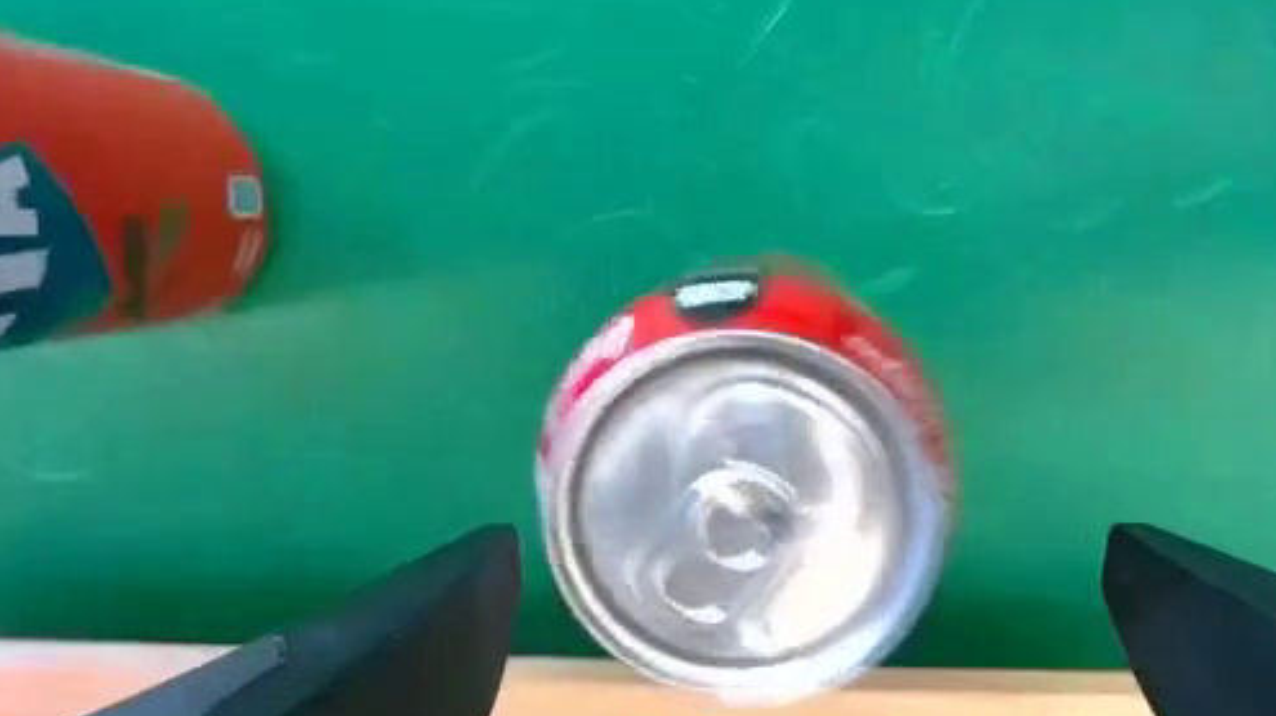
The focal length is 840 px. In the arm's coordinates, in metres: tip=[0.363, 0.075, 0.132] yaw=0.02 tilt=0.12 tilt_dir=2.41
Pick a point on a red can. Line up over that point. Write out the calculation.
Red can: at (741, 524)
Going straight down, the gripper lands at: (836, 542)
Error right in the picture ≈ -0.014 m
Error up in the picture ≈ 0.002 m
Picture right, in the arm's axes = (cos(yaw), sin(yaw)) = (cos(0.02), sin(0.02)) = (1.000, 0.020)
Picture up, in the arm's axes = (-sin(yaw), cos(yaw)) = (-0.020, 1.000)
Move = error right * picture right + error up * picture up = -0.014 * (1.000, 0.020) + 0.002 * (-0.020, 1.000) = (-0.014, 0.002) m
New position = tip + move = (0.363, 0.075) + (-0.014, 0.002) = (0.349, 0.077) m
Length of the move = sqrt((-0.014)^2 + 0.002^2) = 0.014 m
Lined up already (within 0.02 m)? 0.014 < 0.02, so yes
